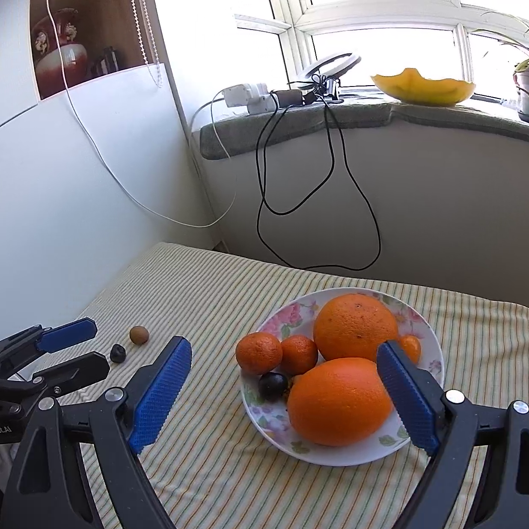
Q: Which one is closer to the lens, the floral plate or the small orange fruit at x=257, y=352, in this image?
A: Going with the small orange fruit.
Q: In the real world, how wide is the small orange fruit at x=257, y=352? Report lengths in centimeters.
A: Probably around 3.8 cm.
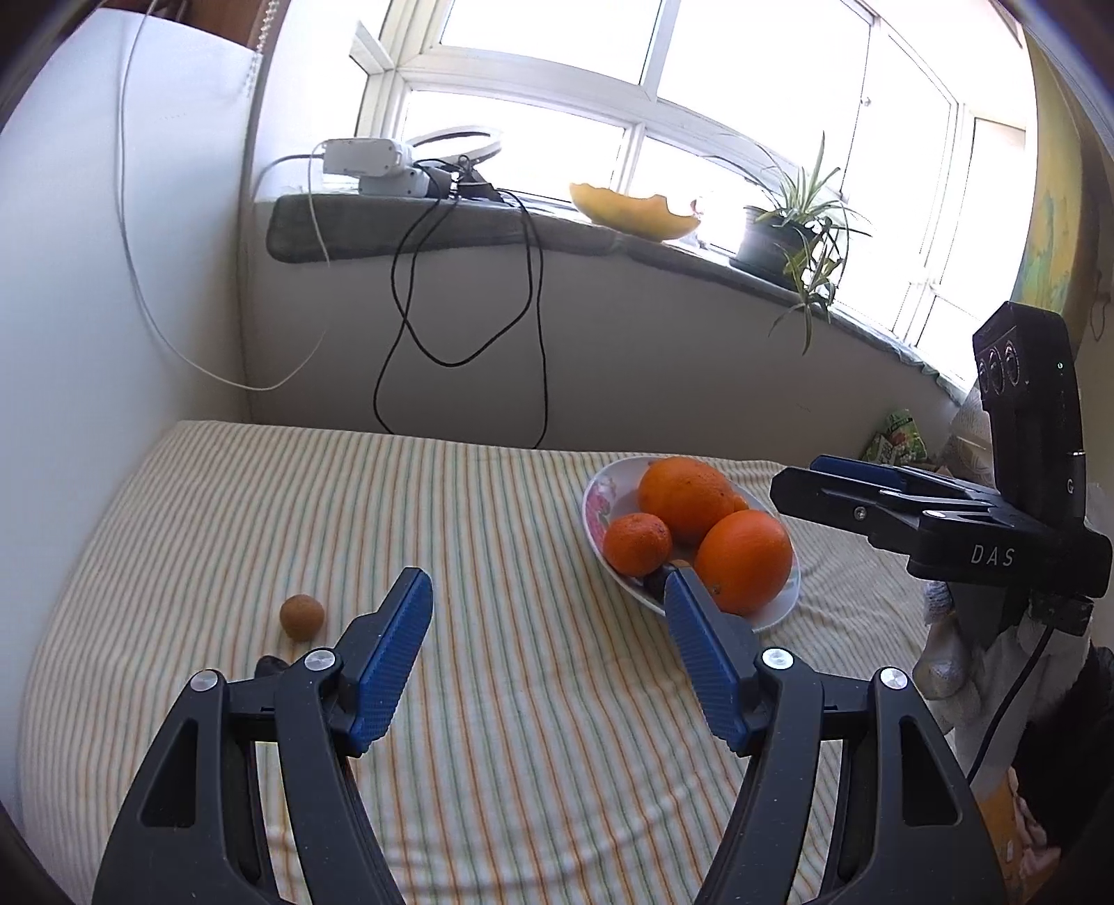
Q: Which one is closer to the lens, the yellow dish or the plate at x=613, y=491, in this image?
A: Going with the plate.
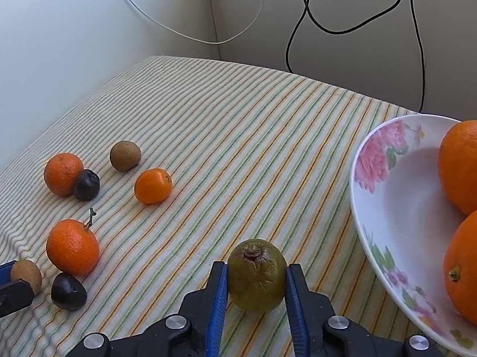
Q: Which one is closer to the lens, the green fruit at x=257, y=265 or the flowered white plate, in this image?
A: Going with the green fruit.
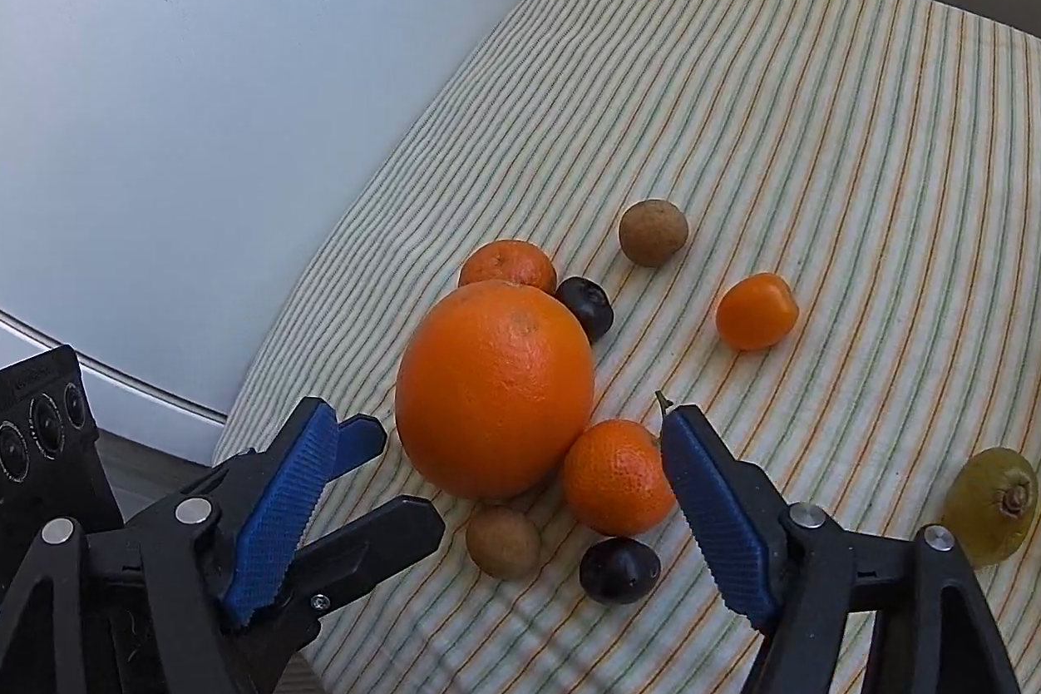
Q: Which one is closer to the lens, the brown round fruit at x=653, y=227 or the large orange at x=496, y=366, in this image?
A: Going with the large orange.
